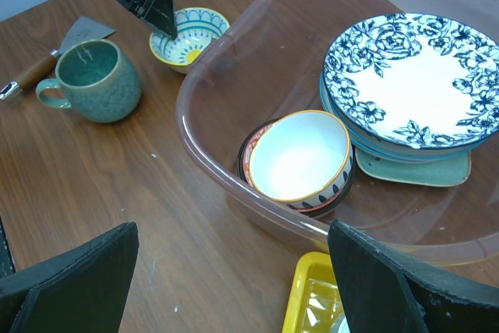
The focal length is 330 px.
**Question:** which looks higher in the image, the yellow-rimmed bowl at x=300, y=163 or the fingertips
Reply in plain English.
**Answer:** In the image, the yellow-rimmed bowl at x=300, y=163 appears higher than the fingertips.

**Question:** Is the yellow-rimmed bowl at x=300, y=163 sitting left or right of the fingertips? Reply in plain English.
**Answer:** It's right for the yellow-rimmed bowl at x=300, y=163.

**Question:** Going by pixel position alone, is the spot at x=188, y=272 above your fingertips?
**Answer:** No.

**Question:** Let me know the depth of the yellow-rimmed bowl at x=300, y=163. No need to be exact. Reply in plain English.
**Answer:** Approximately 15 inches.

